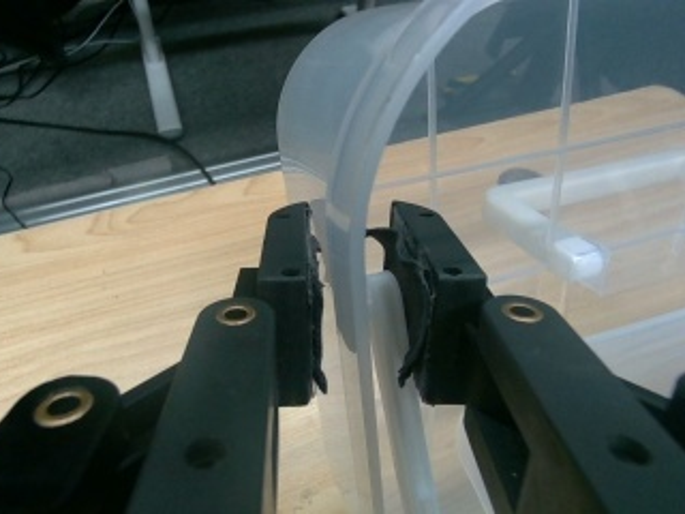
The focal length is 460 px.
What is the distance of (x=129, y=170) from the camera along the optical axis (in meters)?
1.203

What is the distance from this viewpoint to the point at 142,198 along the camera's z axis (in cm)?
115.3

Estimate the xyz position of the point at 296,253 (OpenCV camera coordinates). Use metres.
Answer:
(-0.009, -0.001, 0.094)

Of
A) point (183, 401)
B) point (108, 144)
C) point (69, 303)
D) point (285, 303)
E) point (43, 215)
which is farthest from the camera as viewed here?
point (108, 144)

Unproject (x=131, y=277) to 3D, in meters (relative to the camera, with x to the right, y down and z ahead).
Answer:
(-0.148, 0.014, 0.317)

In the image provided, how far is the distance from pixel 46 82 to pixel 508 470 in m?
1.687

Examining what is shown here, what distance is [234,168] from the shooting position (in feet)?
4.075

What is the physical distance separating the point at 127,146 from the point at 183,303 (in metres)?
1.108

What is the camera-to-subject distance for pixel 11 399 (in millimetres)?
263

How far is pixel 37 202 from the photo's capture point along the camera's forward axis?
1.113m

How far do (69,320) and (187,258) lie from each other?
0.284 feet

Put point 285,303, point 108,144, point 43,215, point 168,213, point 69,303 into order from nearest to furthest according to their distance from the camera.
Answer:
1. point 285,303
2. point 69,303
3. point 168,213
4. point 43,215
5. point 108,144

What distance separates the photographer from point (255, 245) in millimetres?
343

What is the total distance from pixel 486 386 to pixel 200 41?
1740 millimetres

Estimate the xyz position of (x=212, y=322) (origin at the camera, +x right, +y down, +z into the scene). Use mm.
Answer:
(-21, 11, 75)

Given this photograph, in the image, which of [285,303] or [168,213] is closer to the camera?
[285,303]

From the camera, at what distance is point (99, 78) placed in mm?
1398

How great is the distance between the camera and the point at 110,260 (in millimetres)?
323

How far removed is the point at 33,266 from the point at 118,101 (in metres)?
1.221

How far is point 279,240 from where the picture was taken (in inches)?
3.92

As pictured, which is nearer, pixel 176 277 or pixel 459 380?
pixel 459 380

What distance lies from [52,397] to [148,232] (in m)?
0.303

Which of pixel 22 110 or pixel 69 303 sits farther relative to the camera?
pixel 22 110
